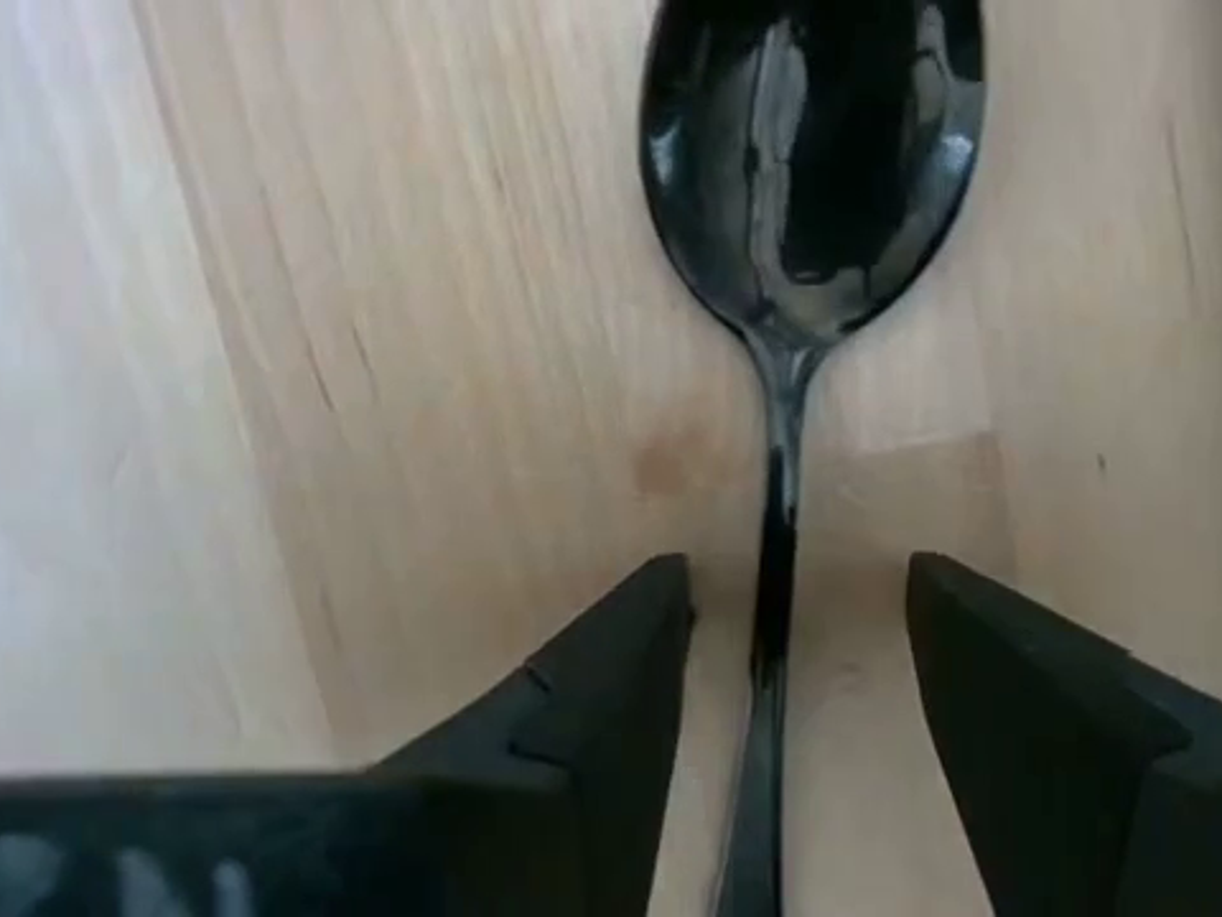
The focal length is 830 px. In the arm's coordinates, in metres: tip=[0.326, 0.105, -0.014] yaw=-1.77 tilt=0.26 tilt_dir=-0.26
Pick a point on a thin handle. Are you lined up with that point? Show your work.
Thin handle: pixel (772, 587)
Going straight down, the gripper lands at: (814, 601)
Offset right in the picture ≈ -0.006 m
Offset up in the picture ≈ 0.003 m
Picture right, in the arm's axes = (cos(yaw), sin(yaw)) = (cos(-1.77), sin(-1.77)) = (-0.198, -0.980)
Picture up, in the arm's axes = (-sin(yaw), cos(yaw)) = (0.980, -0.198)
Move = offset right × picture right + offset up × picture up = -0.006 × (-0.198, -0.980) + 0.003 × (0.980, -0.198) = (0.004, 0.005) m
Target = tip + move = (0.326, 0.105) + (0.004, 0.005) = (0.330, 0.110) m
Length of the move = √(0.004² + 0.005²) = 0.006 m
Lined up (within 0.02 m)? 0.006 < 0.02, so yes
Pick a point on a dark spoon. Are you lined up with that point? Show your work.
Dark spoon: pixel (805, 154)
Going straight down, the gripper lands at: (814, 601)
Offset right in the picture ≈ -0.004 m
Offset up in the picture ≈ 0.054 m
Picture right, in the arm's axes = (cos(yaw), sin(yaw)) = (cos(-1.77), sin(-1.77)) = (-0.198, -0.980)
Picture up, in the arm's axes = (-sin(yaw), cos(yaw)) = (0.980, -0.198)
Move = offset right × picture right + offset up × picture up = -0.004 × (-0.198, -0.980) + 0.054 × (0.980, -0.198) = (0.054, -0.007) m
Target = tip + move = (0.326, 0.105) + (0.054, -0.007) = (0.380, 0.098) m
Length of the move = √(0.054² + (-0.007)²) = 0.054 m
Lined up (within 0.02 m)? 0.054 ≥ 0.02, so no
